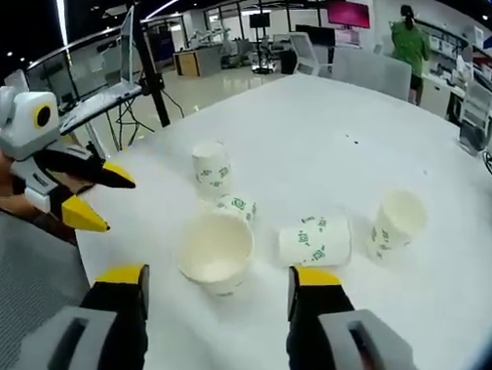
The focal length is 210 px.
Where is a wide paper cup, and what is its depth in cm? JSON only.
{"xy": [210, 160], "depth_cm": 31.4}
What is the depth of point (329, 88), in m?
0.767
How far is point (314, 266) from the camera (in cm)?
20.0
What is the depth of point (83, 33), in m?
3.738
